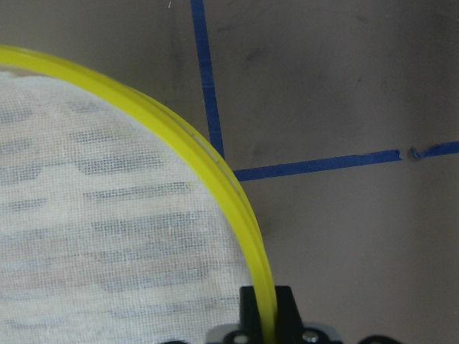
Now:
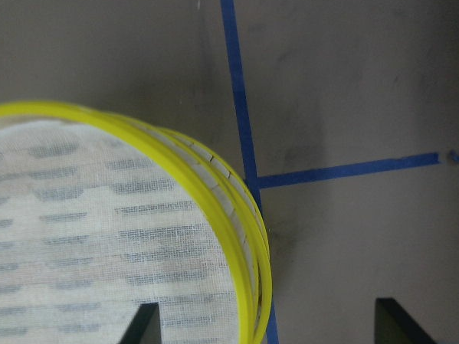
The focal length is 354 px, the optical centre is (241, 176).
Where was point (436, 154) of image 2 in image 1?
[397, 151]
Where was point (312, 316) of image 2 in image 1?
hidden
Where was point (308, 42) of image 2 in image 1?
[275, 42]
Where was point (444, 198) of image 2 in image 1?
[405, 192]
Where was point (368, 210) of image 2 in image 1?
[333, 204]
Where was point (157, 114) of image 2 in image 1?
hidden
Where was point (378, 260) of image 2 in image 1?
[344, 253]
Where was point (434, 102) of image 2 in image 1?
[395, 101]
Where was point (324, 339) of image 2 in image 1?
hidden
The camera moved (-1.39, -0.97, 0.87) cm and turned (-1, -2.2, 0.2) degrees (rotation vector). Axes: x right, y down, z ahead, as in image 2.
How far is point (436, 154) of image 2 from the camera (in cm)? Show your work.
In image 1: (397, 151)
Lens distortion: small
Without the rotation = (397, 151) rotated by (1, 2.2, -0.2) degrees = (414, 144)
Parallax in x = 414 − 436 = -22 px
Pixels from centre = 414 − 241 = 173 px
Depth = (focal length × move right − pixels from centre × move ahead) ÷ parallax = (354 × (-1.39) − 173 × 0.87) ÷ (-22) = (-492.06 − 150.51) ÷ (-22) = -642.57 ÷ (-22) = 29.2 cm
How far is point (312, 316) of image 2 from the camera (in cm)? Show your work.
In image 1: hidden, so can't triangulate
Depth by eye ≈ 31.4 cm
